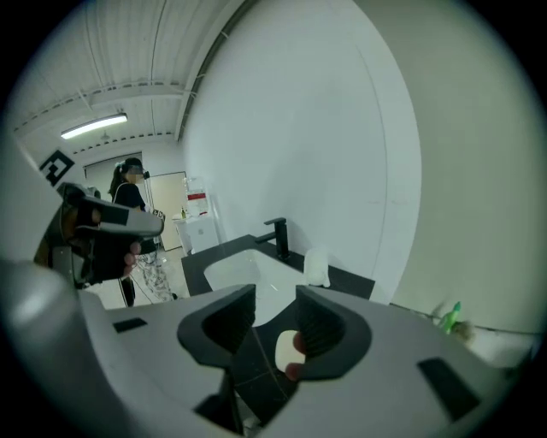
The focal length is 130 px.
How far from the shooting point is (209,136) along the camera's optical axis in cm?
107.8

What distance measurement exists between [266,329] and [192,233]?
1.262 m

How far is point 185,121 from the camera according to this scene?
1.979 meters

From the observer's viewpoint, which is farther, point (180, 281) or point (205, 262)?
point (180, 281)

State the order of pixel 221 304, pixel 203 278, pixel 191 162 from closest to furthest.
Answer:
pixel 221 304 → pixel 203 278 → pixel 191 162

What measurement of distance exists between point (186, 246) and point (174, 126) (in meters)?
2.754

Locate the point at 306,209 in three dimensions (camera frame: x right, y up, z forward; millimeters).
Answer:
(125, 41, 500)

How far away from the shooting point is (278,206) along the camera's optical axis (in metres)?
0.615

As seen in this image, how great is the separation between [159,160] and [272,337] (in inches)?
153.07

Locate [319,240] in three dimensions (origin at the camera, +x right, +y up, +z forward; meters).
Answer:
(0.175, -0.084, 0.491)

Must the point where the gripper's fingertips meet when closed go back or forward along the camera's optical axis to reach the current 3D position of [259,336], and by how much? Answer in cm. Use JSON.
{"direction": "forward", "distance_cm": 13.1}

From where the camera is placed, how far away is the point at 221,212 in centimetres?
122.4

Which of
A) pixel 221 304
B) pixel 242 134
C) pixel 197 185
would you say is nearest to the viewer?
pixel 221 304

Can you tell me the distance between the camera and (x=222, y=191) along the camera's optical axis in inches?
42.90

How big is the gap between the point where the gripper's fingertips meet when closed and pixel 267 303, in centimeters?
31.2

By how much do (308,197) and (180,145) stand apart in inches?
146.60

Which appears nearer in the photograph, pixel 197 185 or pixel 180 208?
pixel 197 185

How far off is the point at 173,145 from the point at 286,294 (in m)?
3.921

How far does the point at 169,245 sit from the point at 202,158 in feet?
8.129

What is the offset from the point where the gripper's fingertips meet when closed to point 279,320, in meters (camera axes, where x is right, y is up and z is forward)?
(0.018, -0.202, 0.172)

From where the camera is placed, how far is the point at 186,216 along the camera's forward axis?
174.4cm

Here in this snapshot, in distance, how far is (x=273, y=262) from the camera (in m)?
0.583

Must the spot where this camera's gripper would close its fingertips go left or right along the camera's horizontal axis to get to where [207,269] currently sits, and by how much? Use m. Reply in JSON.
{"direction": "left", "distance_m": 0.304}

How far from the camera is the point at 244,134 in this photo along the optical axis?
667 millimetres

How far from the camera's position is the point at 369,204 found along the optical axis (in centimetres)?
32.7

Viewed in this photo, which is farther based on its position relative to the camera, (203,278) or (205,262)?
(205,262)

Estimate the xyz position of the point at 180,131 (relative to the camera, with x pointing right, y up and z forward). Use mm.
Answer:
(-2153, 2021, 2226)
